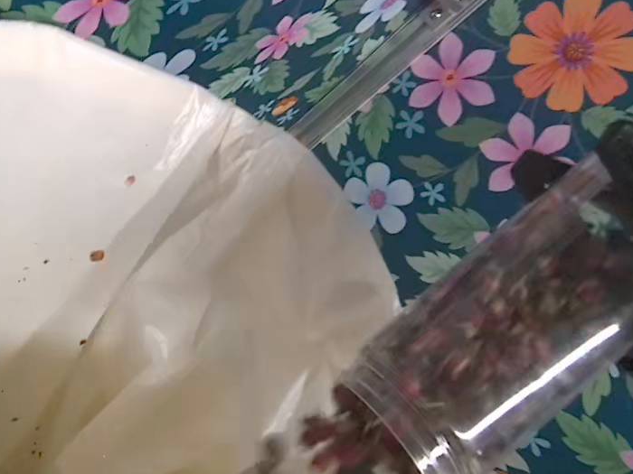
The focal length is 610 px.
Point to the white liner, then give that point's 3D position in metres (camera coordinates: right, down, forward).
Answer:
(36, 189), at (-0.133, -0.020, 0.269)

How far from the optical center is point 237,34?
1.877ft

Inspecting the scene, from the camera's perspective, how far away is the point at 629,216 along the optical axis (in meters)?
0.251

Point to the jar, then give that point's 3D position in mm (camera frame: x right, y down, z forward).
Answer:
[514,329], at (63, 28, 247)

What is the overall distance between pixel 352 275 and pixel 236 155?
0.083m

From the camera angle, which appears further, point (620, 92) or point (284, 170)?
point (620, 92)

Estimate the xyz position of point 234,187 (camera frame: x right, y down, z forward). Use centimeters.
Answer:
(-4.6, -2.6, 33.7)

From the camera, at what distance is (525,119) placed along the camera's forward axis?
0.776 metres

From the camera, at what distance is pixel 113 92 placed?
269 mm

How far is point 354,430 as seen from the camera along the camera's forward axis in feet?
0.825

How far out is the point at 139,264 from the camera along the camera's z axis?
1.112 ft

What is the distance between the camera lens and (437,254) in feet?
2.774

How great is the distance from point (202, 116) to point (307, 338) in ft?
0.393

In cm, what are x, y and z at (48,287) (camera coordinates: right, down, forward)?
(-14.5, 2.8, 31.2)

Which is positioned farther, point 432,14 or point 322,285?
point 432,14

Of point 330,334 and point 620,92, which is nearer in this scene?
point 330,334

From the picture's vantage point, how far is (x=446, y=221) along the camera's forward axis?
83.3cm

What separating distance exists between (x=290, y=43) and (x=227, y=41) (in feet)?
0.334

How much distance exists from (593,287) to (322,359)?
12.5 centimetres
